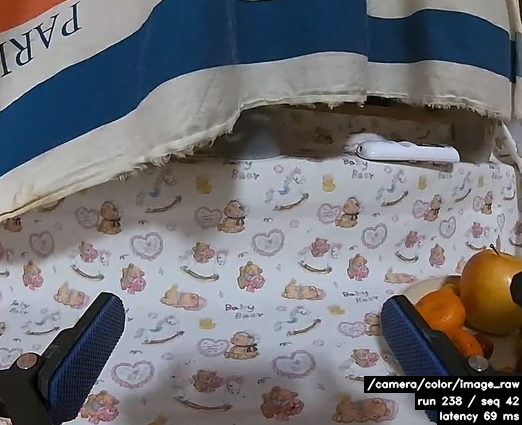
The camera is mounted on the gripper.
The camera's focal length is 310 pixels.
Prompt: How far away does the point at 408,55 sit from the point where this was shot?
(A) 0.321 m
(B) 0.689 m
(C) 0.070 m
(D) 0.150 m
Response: A

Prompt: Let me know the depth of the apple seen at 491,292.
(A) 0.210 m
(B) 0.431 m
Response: A

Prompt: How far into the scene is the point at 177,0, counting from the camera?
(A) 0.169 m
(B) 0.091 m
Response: A

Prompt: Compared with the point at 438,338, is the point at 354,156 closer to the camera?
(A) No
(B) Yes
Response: A

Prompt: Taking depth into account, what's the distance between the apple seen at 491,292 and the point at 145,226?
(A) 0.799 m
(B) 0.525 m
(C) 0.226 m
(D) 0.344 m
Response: D

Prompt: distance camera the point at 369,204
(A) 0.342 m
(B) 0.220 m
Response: A

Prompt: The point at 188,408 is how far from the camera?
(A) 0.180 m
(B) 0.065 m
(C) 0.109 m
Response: A

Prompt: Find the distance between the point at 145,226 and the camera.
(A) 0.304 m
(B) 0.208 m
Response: A

